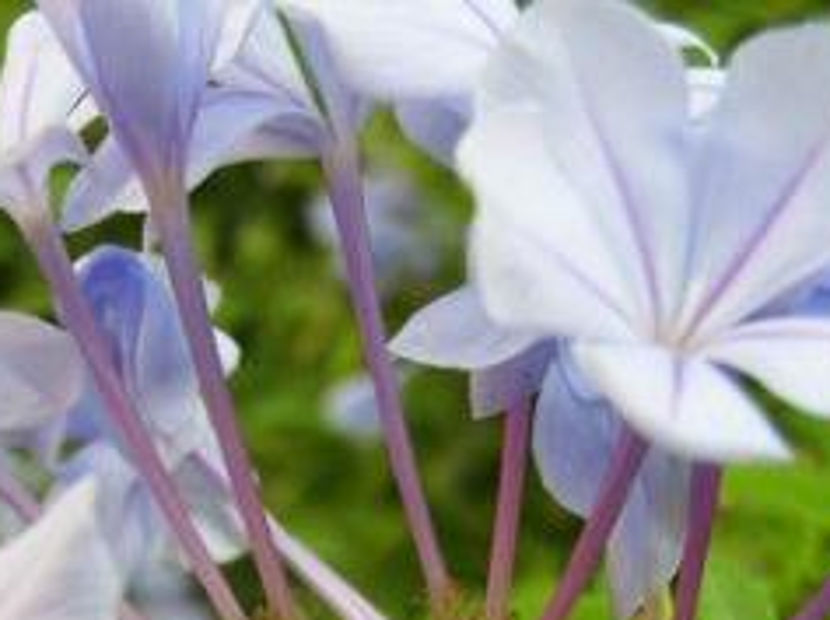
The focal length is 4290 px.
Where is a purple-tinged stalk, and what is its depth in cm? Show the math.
Pixel: (383, 359)
Edge pixels: (334, 148), (436, 600)
Size in pixels = √((436 - 334)² + (600 - 148)²) = 463 px
Physical size ≈ 2.4 cm
Distance from the camera = focal length · physical size / size in pixels = 4290 · 2.4 / 463 = 22.2 cm
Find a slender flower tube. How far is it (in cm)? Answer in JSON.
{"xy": [821, 604], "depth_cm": 21.3}
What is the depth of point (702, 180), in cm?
19.6
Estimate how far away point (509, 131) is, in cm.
19.0
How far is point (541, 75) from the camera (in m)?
0.19
